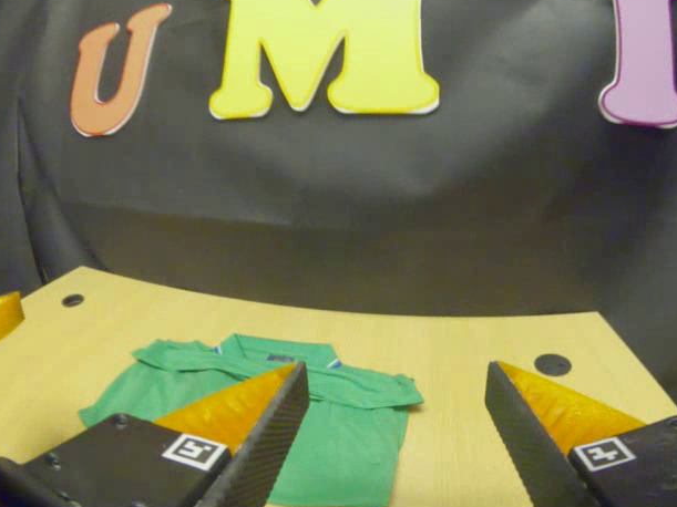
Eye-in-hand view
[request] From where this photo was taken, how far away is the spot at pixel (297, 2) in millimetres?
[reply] 402 millimeters
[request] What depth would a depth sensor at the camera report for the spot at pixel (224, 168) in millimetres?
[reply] 514 millimeters
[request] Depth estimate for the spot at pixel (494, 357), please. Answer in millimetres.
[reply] 431 millimeters
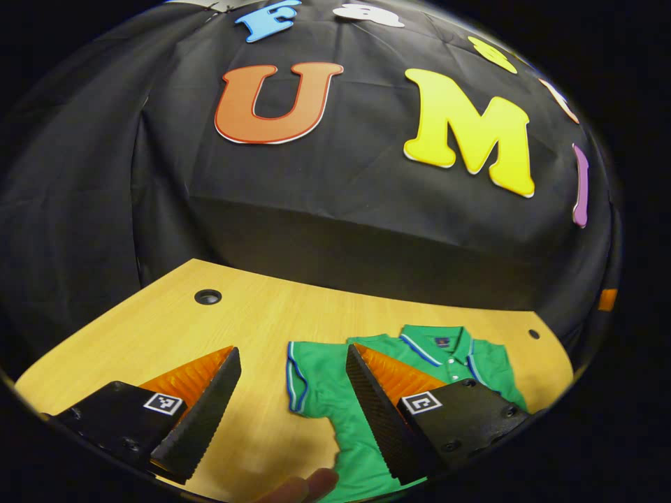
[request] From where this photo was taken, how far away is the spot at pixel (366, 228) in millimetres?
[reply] 435 millimeters
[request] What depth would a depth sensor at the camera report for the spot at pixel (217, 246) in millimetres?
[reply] 468 millimeters
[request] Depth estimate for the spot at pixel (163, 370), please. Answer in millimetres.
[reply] 173 millimeters
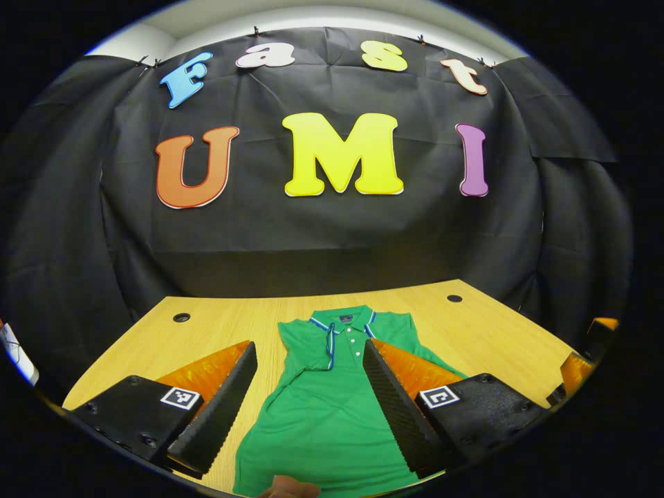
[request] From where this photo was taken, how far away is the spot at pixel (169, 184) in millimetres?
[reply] 525 millimeters
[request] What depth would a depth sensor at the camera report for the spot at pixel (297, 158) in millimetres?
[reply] 583 millimeters
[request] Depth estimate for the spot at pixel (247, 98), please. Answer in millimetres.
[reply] 532 millimeters
